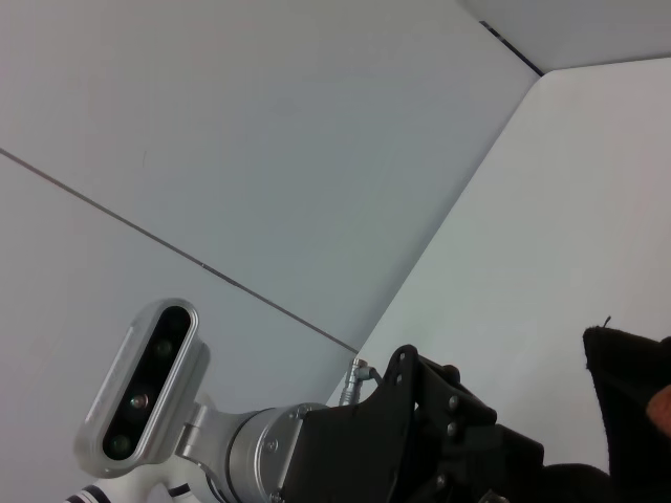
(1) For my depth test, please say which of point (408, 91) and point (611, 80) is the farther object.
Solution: point (408, 91)
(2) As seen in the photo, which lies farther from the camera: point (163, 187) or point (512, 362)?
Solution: point (163, 187)
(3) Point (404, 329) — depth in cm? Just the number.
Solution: 70.3
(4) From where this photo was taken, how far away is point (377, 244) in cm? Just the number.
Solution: 77.7
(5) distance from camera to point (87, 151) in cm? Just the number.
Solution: 65.4
